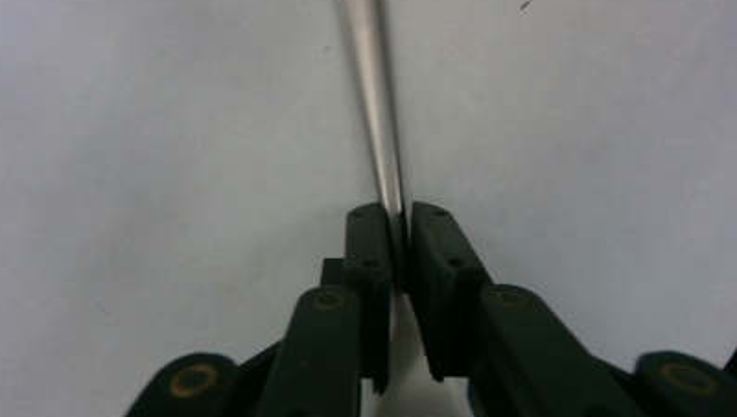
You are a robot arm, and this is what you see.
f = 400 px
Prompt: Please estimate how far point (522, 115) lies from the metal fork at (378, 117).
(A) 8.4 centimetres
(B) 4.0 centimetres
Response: B

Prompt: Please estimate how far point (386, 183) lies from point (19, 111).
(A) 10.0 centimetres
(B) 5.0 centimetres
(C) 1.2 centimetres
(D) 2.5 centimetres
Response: A

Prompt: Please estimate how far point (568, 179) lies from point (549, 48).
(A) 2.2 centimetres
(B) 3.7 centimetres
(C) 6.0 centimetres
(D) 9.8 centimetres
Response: B

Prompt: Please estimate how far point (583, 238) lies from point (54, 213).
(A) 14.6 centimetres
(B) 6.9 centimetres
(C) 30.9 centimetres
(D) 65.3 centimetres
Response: A

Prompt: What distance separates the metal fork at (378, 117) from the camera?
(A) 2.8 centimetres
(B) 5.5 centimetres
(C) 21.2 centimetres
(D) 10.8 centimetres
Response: D

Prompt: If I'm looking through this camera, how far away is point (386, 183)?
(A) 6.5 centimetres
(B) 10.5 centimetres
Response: B

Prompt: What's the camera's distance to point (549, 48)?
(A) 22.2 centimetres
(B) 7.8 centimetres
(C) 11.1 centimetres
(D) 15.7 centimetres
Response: C

